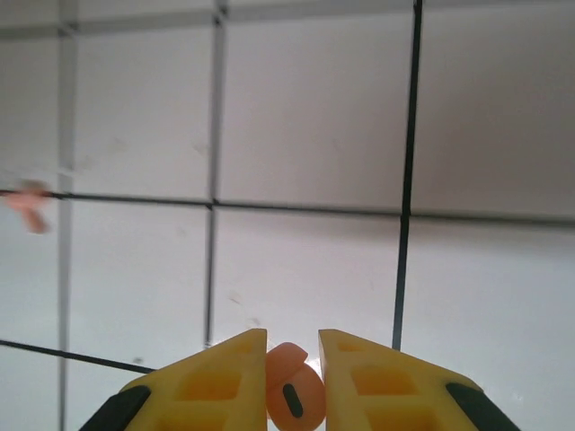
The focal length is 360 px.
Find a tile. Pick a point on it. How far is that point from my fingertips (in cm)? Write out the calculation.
Where the fingertips would meet: at (295, 350), depth ≈ 9.3 cm
Tile: at (316, 98), depth ≈ 17.6 cm
Forward = object depth − fingertip depth = 17.6 − 9.3 = 8.3 cm
Right of the fingertips ≈ 1.3 cm
Down from the fingertips ≈ -9.4 cm
Total distance = √(forward² + right² + down²) = √(8.3² + 1.3² + (-9.4)²) = 12.6 cm
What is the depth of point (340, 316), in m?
0.18
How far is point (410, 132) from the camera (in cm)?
16.6
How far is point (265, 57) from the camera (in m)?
0.18
